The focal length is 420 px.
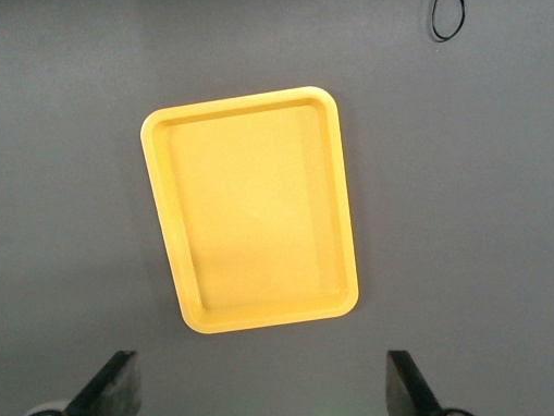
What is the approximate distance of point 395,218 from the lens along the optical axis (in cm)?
61.6

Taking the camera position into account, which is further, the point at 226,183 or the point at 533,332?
the point at 533,332

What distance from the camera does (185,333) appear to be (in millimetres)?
669

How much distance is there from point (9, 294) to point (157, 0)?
1.633ft

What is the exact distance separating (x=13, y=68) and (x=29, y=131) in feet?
0.282

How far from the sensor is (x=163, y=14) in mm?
562

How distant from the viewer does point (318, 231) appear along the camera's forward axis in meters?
0.622

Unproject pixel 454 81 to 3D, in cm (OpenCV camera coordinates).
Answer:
(24.1, -17.3, 57.1)

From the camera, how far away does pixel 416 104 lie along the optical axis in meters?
0.579

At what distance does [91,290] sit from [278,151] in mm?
361

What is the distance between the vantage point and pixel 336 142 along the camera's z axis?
0.565m

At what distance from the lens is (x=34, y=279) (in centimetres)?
65.4

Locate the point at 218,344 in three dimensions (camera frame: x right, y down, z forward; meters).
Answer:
(-0.094, 0.219, 0.671)

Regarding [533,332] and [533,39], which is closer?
[533,39]

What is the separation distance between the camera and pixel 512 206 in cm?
60.8

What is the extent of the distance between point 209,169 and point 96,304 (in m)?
0.285

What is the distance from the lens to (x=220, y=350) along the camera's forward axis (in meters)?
0.674

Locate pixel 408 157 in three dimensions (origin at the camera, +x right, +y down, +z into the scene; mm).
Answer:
(187, -72, 596)

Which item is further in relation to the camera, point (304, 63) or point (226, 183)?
point (226, 183)

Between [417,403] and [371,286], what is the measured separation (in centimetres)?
54.5

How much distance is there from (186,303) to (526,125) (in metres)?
0.549
